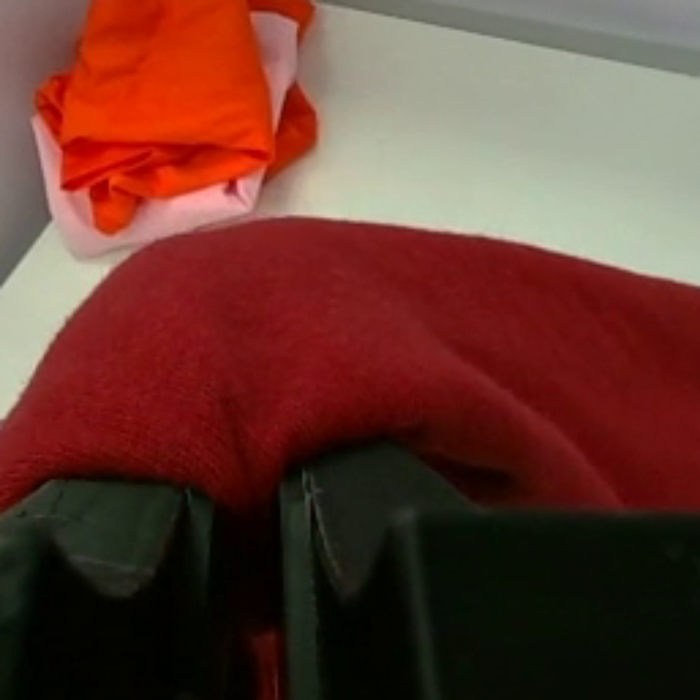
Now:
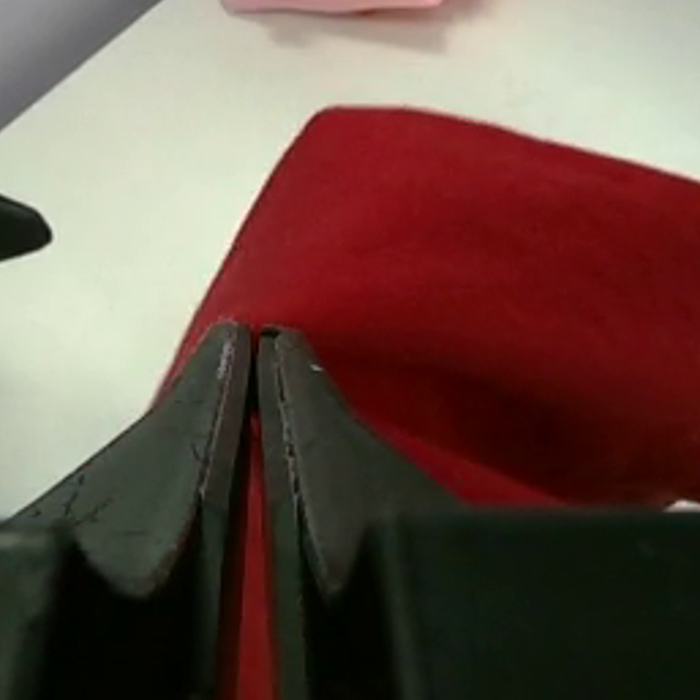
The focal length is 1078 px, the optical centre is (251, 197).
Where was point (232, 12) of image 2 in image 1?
[81, 259]
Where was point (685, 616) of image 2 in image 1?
on the gripper
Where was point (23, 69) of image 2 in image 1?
out of view
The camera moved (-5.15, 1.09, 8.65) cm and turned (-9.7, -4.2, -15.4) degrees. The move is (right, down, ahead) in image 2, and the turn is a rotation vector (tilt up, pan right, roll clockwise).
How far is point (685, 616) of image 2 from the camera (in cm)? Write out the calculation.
Same point in image 1: it moves with the camera, so can't triangulate
Depth ≈ 3.1 cm
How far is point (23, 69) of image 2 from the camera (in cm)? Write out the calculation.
Same point in image 1: out of view, so can't triangulate
Depth ≈ 85.0 cm
